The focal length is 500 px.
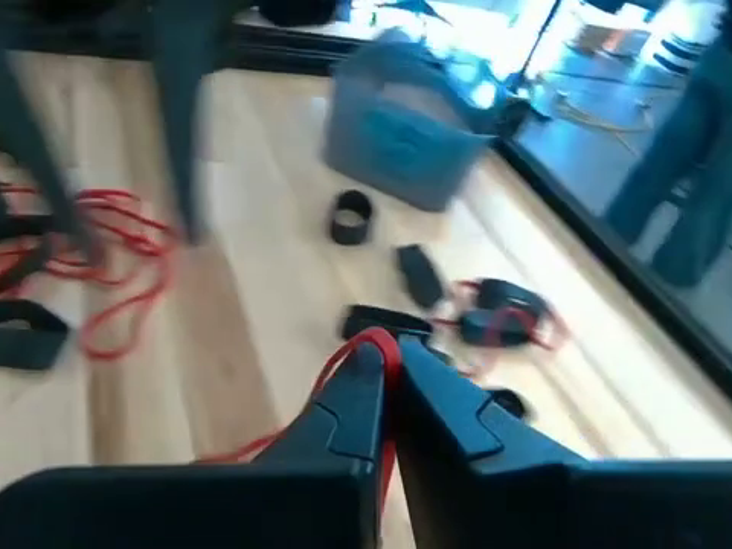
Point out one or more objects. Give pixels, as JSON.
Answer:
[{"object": "red band", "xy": [386, 346]}]

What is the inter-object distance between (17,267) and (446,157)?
0.976 feet

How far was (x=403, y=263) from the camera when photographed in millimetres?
347

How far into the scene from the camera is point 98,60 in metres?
0.454

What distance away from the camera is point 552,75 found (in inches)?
142.84

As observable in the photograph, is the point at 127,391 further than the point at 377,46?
No

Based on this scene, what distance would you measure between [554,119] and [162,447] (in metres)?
3.305

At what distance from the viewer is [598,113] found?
10.971 feet

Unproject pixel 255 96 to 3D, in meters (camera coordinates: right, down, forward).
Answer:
(-0.111, -0.178, 0.490)

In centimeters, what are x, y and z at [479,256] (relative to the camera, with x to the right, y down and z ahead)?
(9.1, -1.4, 40.3)

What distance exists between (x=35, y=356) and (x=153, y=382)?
5.5cm

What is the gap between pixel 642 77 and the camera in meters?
4.204

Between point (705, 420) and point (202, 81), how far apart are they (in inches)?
14.87

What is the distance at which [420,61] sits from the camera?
555mm

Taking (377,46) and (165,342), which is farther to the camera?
(377,46)

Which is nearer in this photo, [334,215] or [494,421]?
[494,421]

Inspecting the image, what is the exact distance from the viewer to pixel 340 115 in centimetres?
40.2

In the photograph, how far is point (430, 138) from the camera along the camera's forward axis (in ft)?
1.269
